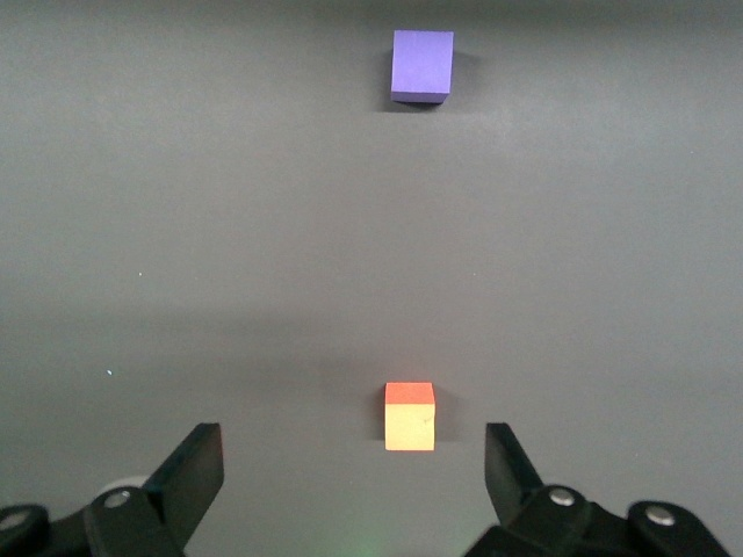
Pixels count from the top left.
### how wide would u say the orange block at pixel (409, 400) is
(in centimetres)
My estimate is 5.9 cm.

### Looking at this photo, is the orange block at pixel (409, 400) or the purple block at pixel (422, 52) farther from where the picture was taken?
The orange block is the farther one.

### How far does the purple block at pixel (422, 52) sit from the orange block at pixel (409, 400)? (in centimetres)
It's about 39.1 cm.

